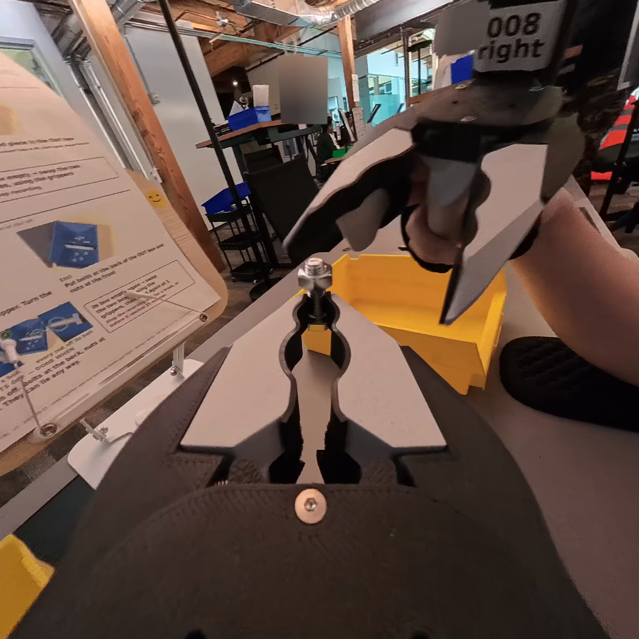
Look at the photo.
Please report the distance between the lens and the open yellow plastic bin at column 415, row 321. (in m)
It's 0.495 m away.

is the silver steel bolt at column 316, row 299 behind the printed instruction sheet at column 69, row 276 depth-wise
no

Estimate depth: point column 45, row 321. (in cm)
The depth is 27.7 cm.

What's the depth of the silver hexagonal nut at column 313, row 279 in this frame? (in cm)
Close to 12.4 cm.

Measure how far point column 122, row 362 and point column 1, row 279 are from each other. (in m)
Around 0.131 m.

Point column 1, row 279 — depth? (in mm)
Depth: 260 mm.

